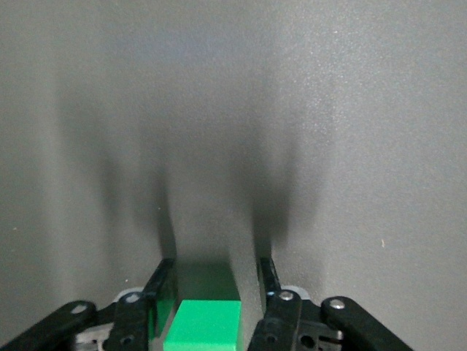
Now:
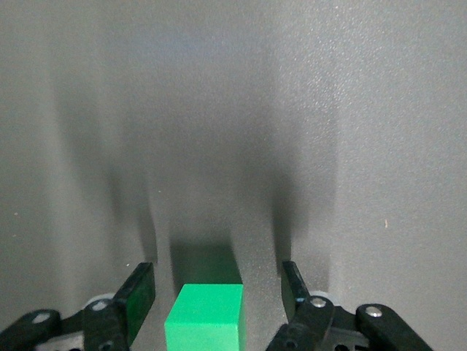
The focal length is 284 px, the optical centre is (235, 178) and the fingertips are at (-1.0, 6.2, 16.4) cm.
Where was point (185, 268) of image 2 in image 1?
[184, 285]
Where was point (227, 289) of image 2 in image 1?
[225, 306]
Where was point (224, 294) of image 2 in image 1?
[222, 311]
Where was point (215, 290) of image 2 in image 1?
[213, 306]
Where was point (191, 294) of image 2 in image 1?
[190, 310]
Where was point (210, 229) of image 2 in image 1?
[209, 246]
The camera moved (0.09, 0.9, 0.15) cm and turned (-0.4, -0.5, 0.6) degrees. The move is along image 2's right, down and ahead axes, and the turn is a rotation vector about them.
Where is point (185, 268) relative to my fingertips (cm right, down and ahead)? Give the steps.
In image 1: (184, 285)
Lens distortion: small
Without the rotation = (184, 285) rotated by (0.4, 0.5, -0.6) degrees = (188, 283)
Disparity in y = 283 - 268 = 15 px
Pixels from centre = 283 - 178 = 105 px
Depth = (focal length · move down - pixels from centre · move ahead) / disparity = (284 · 0.9 - 105 · 0.15) / 15 = (255.6 - 15.75) / 15 = 239.85 / 15 = 16.0 cm
Right of the camera = (x - centre x) · depth / focal length = (185 - 235) · 16.0 / 284 = -2.8 cm
Down from the camera = (y - centre y) · depth / focal length = (268 - 178) · 16.0 / 284 = 5.1 cm
From the fingertips = (right, down, depth) - fingertips = (-2.8, 5.1, 16.0) - (-1.0, 6.2, 16.4) = (-1.8, -1.1, -0.4) cm
Would closing now pinch that exact spot? maybe
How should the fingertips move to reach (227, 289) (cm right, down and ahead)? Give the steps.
In image 1: (225, 306)
Lens distortion: small
Without the rotation = (225, 306) rotated by (0.4, 0.5, -0.6) degrees = (229, 304)
Disparity in y = 304 - 289 = 15 px
Pixels from centre = 304 - 178 = 126 px
Depth = (focal length · move down - pixels from centre · move ahead) / disparity = (284 · 0.9 - 126 · 0.15) / 15 = (255.6 - 18.9) / 15 = 236.7 / 15 = 15.8 cm
Right of the camera = (x - centre x) · depth / focal length = (227 - 235) · 15.8 / 284 = -0.4 cm
Down from the camera = (y - centre y) · depth / focal length = (289 - 178) · 15.8 / 284 = 6.2 cm
From the fingertips = (right, down, depth) - fingertips = (-0.4, 6.2, 15.8) - (-1.0, 6.2, 16.4) = (0.6, 0.0, -0.6) cm
Would closing now pinch that exact spot? yes
